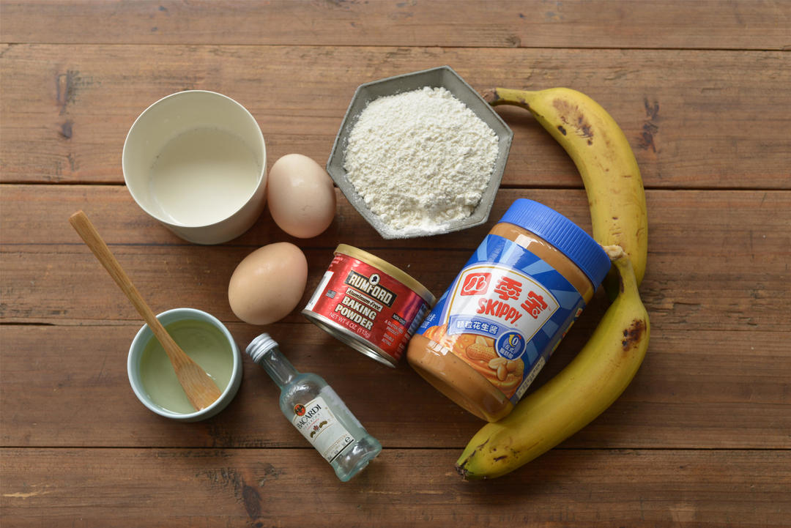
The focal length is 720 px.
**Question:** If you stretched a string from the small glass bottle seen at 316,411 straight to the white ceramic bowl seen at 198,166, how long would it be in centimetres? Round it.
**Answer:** Around 18 cm.

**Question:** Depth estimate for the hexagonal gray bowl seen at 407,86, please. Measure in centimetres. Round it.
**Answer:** About 48 cm from the camera.

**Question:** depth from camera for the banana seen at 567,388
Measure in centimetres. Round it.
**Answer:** Depth: 45 cm.

